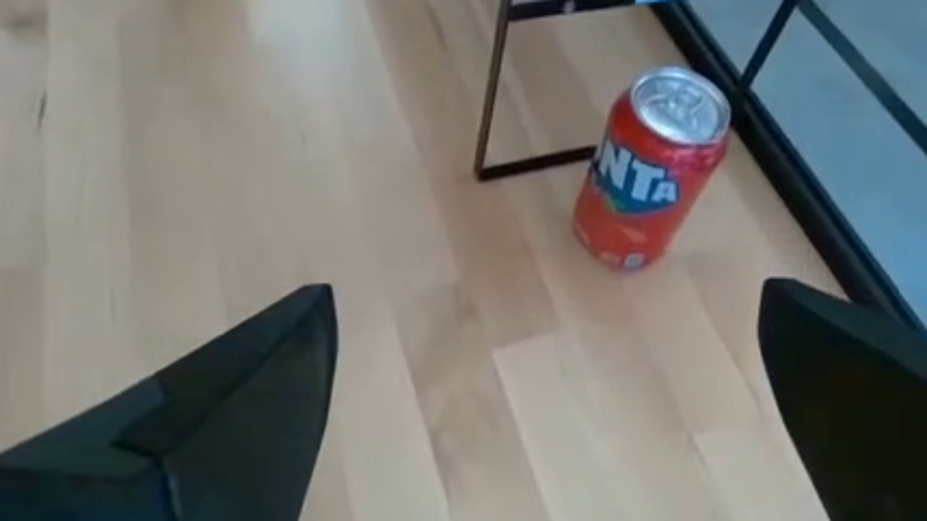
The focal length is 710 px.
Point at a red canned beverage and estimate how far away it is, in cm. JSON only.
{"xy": [664, 148], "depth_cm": 36.0}
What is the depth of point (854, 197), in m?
1.651
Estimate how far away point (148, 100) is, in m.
0.487
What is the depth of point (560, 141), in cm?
51.0
